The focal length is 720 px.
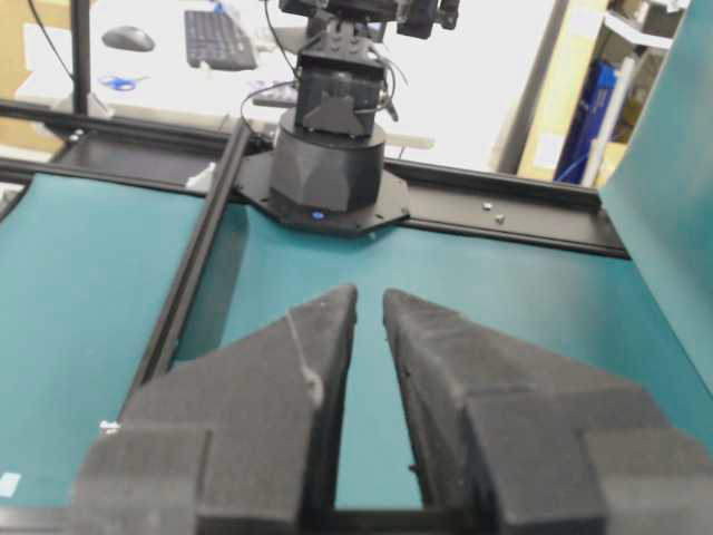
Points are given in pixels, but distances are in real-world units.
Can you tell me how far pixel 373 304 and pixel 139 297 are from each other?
215mm

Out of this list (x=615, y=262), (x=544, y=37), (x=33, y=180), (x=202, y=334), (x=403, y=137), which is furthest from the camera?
(x=544, y=37)

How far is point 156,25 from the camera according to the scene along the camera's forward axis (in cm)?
162.0

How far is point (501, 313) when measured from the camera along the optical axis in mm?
719

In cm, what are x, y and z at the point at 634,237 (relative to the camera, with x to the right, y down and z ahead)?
(32.6, -4.6, 83.5)

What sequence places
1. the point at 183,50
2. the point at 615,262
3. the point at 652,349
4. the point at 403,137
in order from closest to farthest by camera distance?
the point at 652,349
the point at 615,262
the point at 403,137
the point at 183,50

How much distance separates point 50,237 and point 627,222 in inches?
25.16

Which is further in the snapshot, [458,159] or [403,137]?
[458,159]

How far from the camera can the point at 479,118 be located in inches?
90.44

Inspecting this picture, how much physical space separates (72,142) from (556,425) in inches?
35.84

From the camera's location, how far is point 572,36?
2.189 m

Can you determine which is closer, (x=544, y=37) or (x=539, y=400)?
(x=539, y=400)

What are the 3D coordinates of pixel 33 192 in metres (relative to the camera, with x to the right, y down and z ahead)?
(-0.334, -0.090, 0.760)

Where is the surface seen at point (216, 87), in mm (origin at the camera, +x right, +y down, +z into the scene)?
(-254, -357, 1356)

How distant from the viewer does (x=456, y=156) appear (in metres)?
2.348

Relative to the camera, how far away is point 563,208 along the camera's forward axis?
3.170ft

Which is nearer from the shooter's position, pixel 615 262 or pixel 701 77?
pixel 701 77

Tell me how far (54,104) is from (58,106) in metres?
0.091

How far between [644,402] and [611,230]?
2.995 ft

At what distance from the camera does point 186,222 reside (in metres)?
0.763

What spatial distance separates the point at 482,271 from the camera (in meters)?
0.786

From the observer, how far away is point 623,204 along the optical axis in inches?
34.47

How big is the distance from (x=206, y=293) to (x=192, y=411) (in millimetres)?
593
